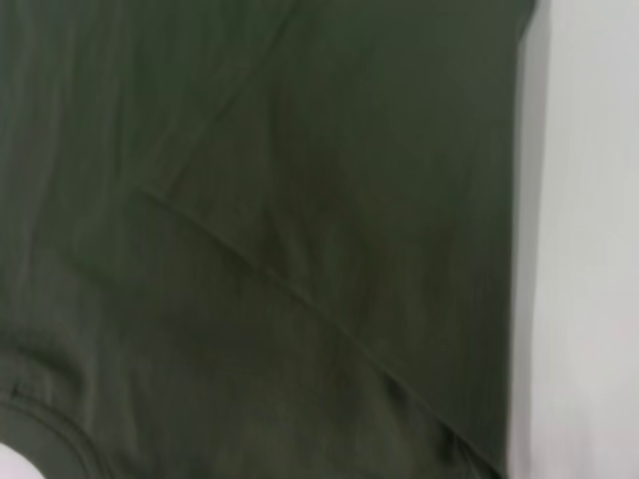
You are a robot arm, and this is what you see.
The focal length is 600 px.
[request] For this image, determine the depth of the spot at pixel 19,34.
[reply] Roughly 37.9 centimetres.
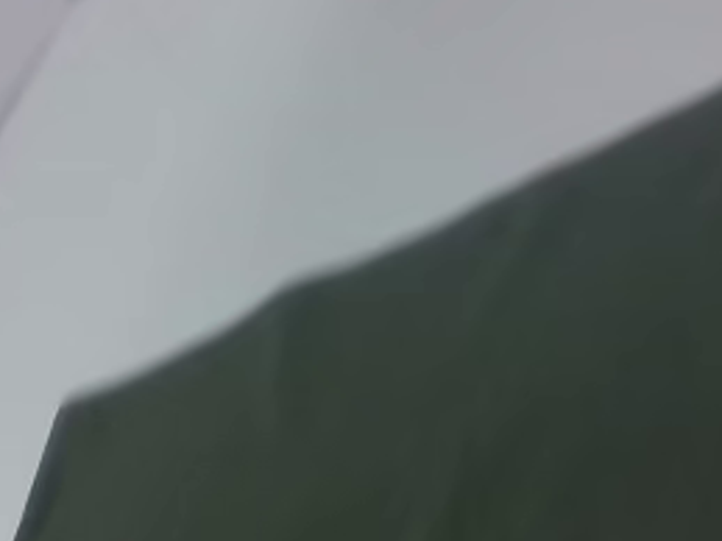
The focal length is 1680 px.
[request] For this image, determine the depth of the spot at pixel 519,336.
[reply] Roughly 56.0 centimetres.
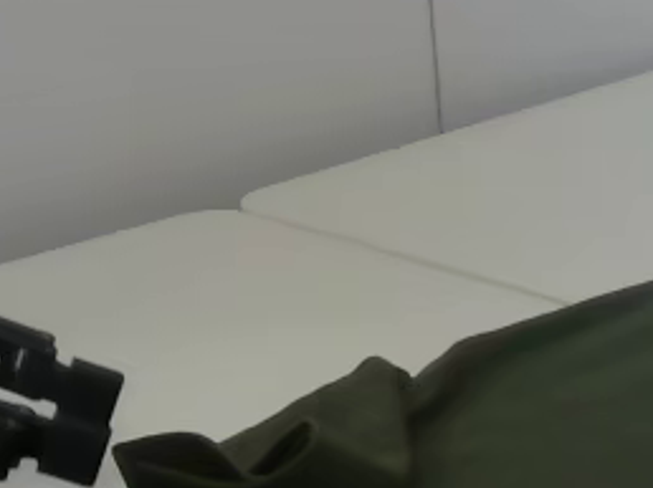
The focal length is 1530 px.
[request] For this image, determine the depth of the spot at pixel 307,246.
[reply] Roughly 77.2 centimetres.
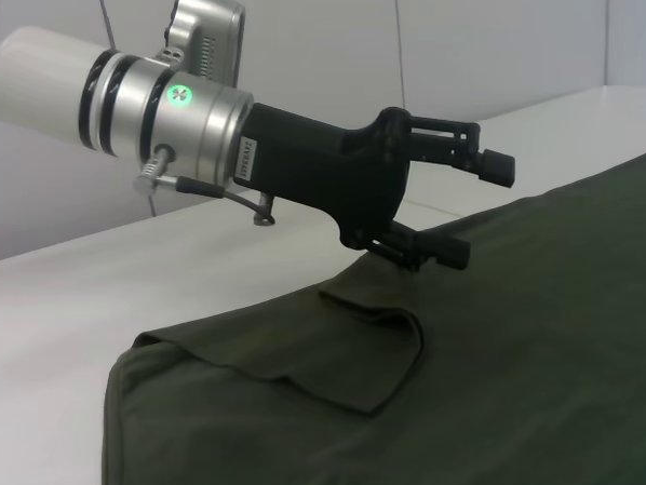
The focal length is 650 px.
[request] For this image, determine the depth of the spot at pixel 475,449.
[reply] Roughly 33.6 centimetres.
